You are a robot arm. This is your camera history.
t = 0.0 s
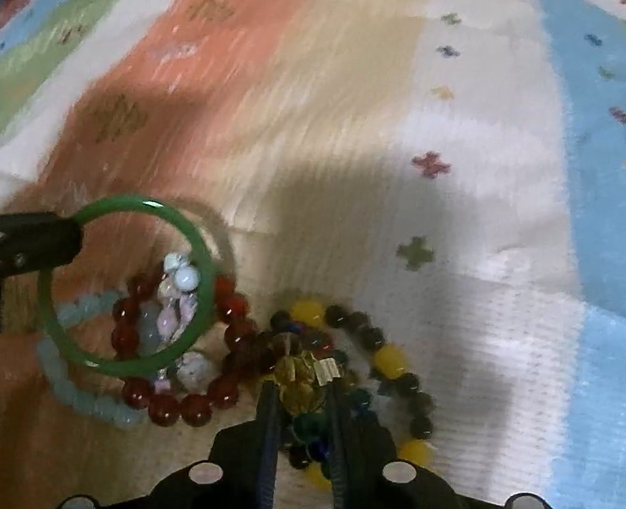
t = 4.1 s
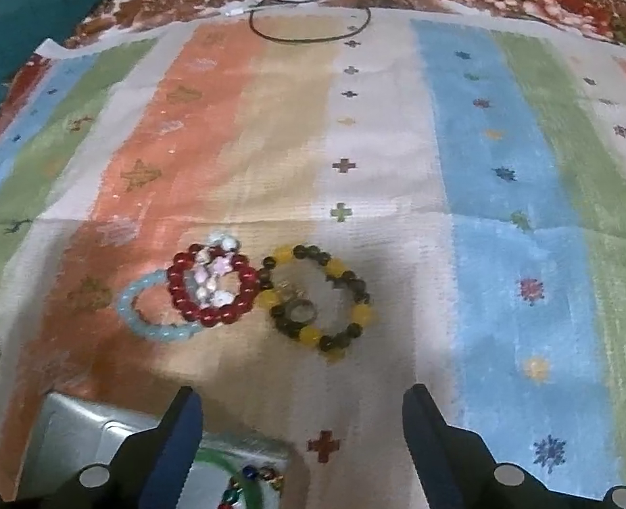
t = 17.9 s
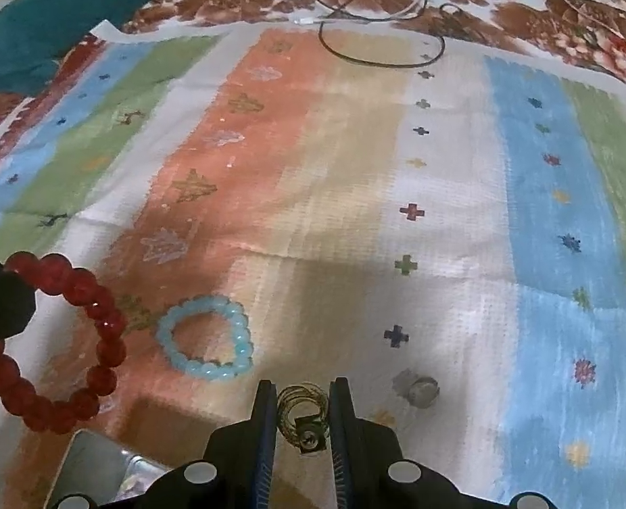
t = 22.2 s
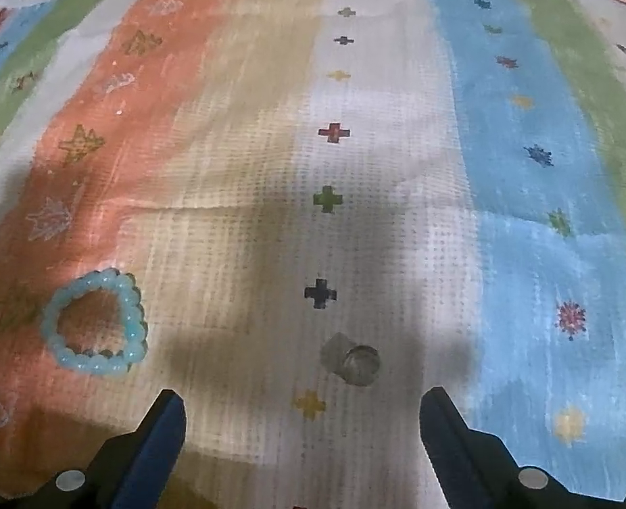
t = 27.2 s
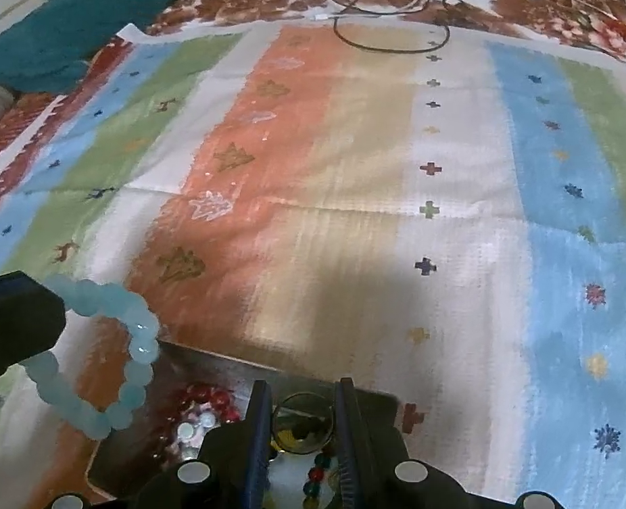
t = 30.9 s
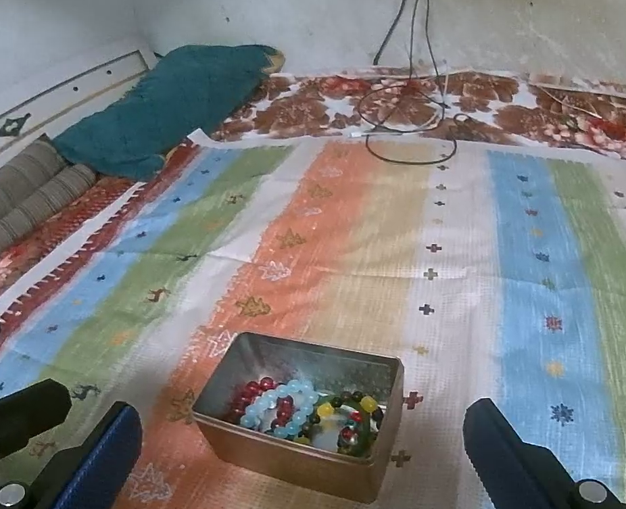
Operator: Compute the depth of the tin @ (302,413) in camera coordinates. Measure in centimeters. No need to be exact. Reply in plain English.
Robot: Close to 33 centimeters.
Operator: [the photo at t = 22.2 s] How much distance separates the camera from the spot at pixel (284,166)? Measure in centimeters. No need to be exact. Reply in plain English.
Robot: 25 centimeters.
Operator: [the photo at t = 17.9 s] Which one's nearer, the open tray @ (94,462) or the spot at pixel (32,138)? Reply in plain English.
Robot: That would be the open tray @ (94,462).
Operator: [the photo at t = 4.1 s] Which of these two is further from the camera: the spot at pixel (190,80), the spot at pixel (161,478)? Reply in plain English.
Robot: the spot at pixel (190,80)
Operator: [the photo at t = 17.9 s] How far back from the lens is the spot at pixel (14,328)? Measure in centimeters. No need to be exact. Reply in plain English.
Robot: The camera is 9 centimeters from the spot at pixel (14,328).
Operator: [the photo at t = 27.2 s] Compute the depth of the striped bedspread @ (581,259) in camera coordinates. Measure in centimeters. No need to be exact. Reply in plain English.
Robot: The depth is 28 centimeters.
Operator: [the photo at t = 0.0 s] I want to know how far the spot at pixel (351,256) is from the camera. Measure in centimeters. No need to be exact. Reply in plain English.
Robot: I'd estimate 19 centimeters.
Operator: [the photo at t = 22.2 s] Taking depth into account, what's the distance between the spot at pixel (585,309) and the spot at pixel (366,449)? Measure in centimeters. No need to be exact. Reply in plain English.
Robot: Estimated: 14 centimeters.
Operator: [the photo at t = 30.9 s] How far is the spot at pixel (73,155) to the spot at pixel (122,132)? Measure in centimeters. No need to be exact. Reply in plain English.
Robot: Just about 14 centimeters.
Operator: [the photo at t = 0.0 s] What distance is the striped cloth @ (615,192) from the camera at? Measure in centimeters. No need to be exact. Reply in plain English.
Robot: About 20 centimeters from the camera.
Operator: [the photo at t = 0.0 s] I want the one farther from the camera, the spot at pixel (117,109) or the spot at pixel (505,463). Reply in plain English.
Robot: I think the spot at pixel (117,109).
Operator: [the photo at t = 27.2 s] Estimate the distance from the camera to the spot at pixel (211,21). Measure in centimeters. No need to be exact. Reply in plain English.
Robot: Approximately 68 centimeters.
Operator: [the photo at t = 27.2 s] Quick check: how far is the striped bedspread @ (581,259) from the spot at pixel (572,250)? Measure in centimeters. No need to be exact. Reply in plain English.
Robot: It comes to 1 centimeter.
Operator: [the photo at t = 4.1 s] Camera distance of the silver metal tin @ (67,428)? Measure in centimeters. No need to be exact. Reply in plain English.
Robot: Somewhere near 19 centimeters.
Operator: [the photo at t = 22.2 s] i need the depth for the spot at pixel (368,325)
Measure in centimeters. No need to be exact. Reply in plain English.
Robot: About 20 centimeters.
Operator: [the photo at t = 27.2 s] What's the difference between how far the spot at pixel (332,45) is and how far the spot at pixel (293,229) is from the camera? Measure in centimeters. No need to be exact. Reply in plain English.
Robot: It's 20 centimeters farther away.
